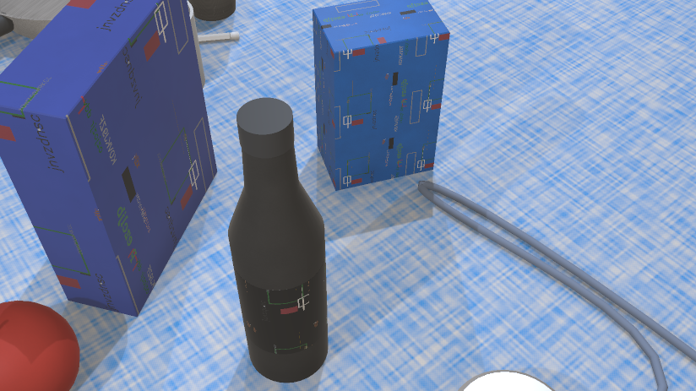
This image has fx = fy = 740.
Q1. Work out how far point (x=691, y=301) is from the camera's viewpoint.
A. 83 centimeters
B. 59 centimeters
A1. B

Q2. how much further back is point (x=402, y=168) compared to the box @ (x=106, y=138)
A. 20 centimeters
B. 12 centimeters
A2. A

Q3. How far back from the lens is point (x=333, y=292)?
A. 38 centimeters
B. 60 centimeters
C. 145 centimeters
D. 93 centimeters
A3. B

Q4. How far is the bottle @ (x=278, y=249) from me, looking through this camera?
A. 21 centimeters
B. 187 centimeters
C. 44 centimeters
D. 90 centimeters
A4. C

Q5. For the log: distance between the bottle @ (x=278, y=249) and the box @ (x=106, y=138)?
A. 9 centimeters
B. 14 centimeters
A5. B

